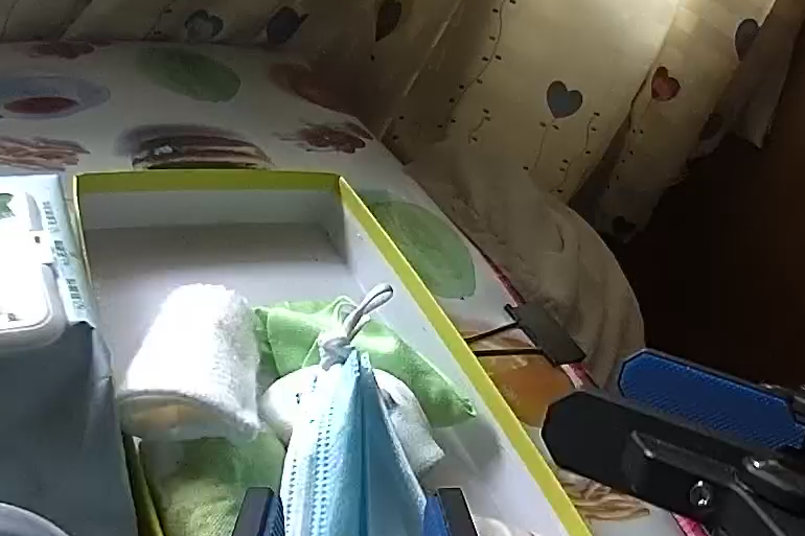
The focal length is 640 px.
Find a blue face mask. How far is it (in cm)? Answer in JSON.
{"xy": [353, 505], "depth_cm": 17.2}
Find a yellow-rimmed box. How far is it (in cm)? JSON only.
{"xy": [273, 236], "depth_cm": 35.3}
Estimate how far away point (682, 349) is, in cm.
93.7
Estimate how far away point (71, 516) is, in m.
0.175
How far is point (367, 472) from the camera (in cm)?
17.8
